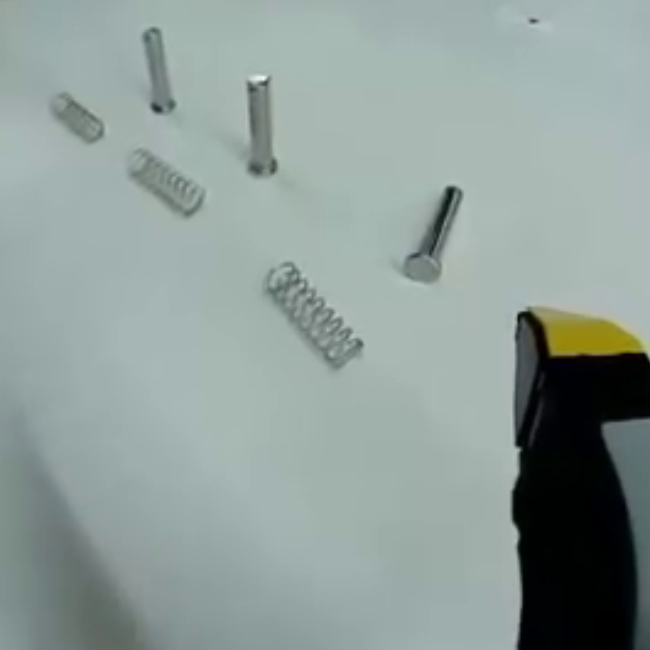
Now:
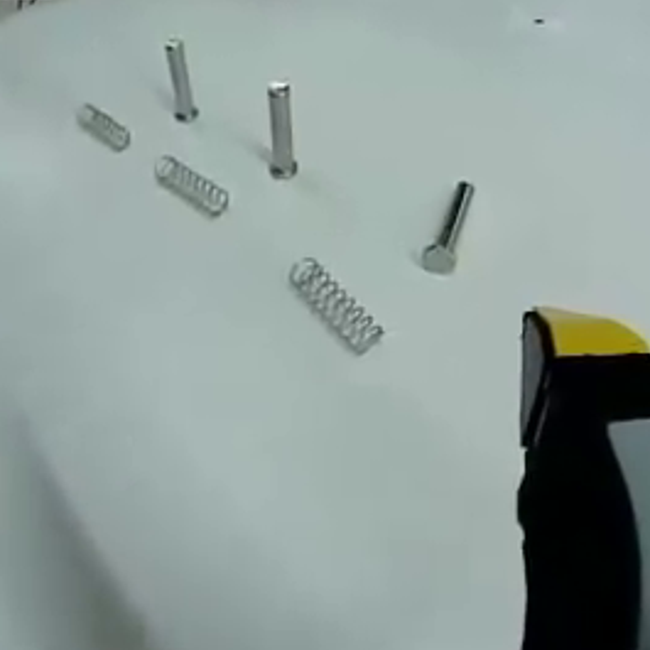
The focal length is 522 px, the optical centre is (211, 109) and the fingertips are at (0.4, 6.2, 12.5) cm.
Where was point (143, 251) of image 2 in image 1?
[113, 249]
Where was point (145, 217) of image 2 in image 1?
[119, 212]
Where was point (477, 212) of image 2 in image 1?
[463, 217]
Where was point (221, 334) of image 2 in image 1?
[192, 341]
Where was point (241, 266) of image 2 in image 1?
[216, 266]
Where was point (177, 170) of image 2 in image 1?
[151, 165]
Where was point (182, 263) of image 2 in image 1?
[153, 263]
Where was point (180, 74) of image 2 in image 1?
[157, 64]
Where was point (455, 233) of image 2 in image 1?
[440, 240]
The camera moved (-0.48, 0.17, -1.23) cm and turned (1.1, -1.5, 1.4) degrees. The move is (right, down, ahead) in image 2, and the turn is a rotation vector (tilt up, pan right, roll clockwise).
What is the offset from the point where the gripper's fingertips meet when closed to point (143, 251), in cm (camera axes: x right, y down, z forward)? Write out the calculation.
In image 1: (113, 249)
Lens distortion: small
Corrected for the turn = (113, 249) rotated by (-1.1, 1.5, -1.4) degrees = (130, 261)
Disparity in x = 130 - 143 = -13 px
Pixels from centre = 130 - 211 = -81 px
Depth = (focal length * move right - pixels from centre * move ahead) / disparity = (522 * (-0.48) - (-81) * (-1.23)) / (-13) = (-250.56 - 99.63) / (-13) = -350.19 / (-13) = 26.9 cm
Right of the camera ≈ -3.6 cm
Down from the camera ≈ 7.6 cm
Offset = (right, down, depth) - fingertips = (-3.6, 7.6, 26.9) - (0.4, 6.2, 12.5) = (-4.0, 1.4, 14.4) cm
If I closed now, would that point be between the fingertips? no
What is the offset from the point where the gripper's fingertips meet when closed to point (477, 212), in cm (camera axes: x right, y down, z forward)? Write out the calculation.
In image 1: (463, 217)
Lens distortion: too large to triangulate
Estimated depth ≈ 26.8 cm
Right of the camera ≈ 15.3 cm
Down from the camera ≈ 5.9 cm
Offset = (right, down, depth) - fingertips = (15.3, 5.9, 26.8) - (0.4, 6.2, 12.5) = (14.9, -0.3, 14.3) cm
If I closed now, would that point be between the fingertips? no
